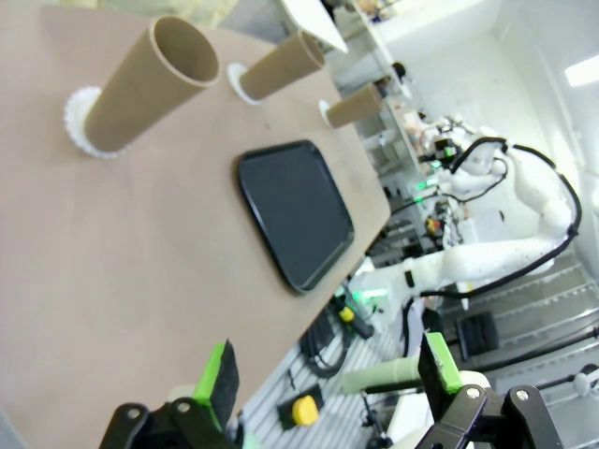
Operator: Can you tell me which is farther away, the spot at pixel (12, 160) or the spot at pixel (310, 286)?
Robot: spot at pixel (310, 286)
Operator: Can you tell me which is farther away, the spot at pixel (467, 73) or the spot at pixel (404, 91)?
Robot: spot at pixel (467, 73)
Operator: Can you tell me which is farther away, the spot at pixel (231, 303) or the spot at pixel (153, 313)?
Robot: spot at pixel (231, 303)
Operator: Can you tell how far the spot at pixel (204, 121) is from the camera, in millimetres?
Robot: 507
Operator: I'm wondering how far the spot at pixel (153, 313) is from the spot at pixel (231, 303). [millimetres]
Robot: 122
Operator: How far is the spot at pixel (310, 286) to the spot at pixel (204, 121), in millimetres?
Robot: 334
